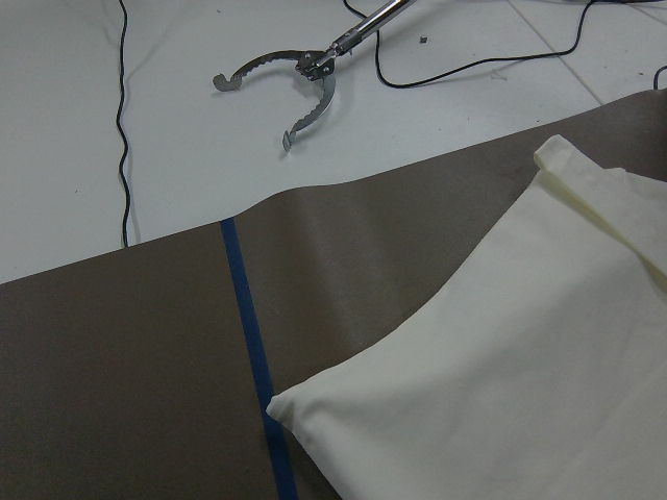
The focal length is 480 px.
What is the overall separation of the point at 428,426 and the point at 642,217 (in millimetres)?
197

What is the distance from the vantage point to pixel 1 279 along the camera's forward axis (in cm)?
47.8

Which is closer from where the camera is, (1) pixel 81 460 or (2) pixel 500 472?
(2) pixel 500 472

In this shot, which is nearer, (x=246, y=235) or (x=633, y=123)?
(x=246, y=235)

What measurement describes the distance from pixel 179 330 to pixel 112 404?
0.058 m

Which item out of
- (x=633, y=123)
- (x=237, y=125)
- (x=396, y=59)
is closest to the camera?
(x=633, y=123)

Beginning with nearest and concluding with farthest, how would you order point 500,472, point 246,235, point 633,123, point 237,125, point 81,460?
point 500,472 < point 81,460 < point 246,235 < point 633,123 < point 237,125

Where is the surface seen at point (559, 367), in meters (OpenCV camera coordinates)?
(0.130, 0.066, 0.281)

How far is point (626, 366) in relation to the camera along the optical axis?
27.9cm

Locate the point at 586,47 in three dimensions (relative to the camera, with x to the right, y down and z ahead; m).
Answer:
(0.303, -0.247, 0.581)

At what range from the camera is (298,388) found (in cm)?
27.3

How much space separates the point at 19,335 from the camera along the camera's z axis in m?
0.324

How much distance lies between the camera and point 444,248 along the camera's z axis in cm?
33.2

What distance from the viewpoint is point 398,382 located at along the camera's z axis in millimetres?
278

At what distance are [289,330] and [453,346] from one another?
102mm

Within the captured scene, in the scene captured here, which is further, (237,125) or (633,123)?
(237,125)

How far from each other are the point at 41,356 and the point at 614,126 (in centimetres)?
44.5

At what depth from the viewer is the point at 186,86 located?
0.606 meters

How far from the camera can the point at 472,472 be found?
0.845 feet

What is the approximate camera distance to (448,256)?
12.93 inches

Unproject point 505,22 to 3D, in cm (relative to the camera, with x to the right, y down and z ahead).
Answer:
(22.0, -29.5, 62.0)

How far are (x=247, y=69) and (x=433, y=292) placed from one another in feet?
1.349

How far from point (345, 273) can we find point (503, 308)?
103 mm
